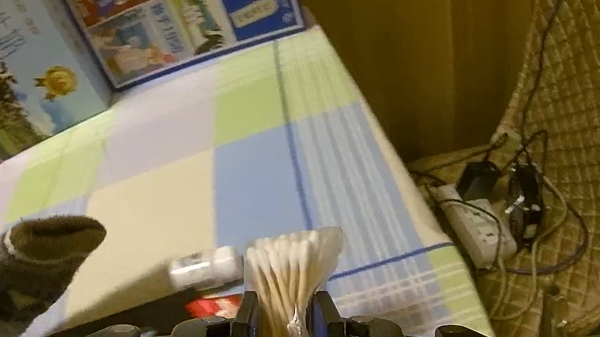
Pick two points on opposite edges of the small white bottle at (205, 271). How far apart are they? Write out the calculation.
Physical size ≈ 2.7 cm
Edge pixels: (201, 251), (210, 289)
Apparent size = √((210 − 201)² + (289 − 251)²) = 39 px
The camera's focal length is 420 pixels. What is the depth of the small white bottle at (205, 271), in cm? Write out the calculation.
Depth = focal length × physical size / apparent size = 420 × 2.7 / 39 = 29.1 cm
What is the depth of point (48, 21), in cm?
40.6
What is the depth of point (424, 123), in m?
0.792
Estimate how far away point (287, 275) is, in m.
0.139
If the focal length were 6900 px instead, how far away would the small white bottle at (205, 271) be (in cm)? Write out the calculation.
Depth = focal length × physical size / apparent size = 6900 × 2.7 / 39 = 477.7 cm
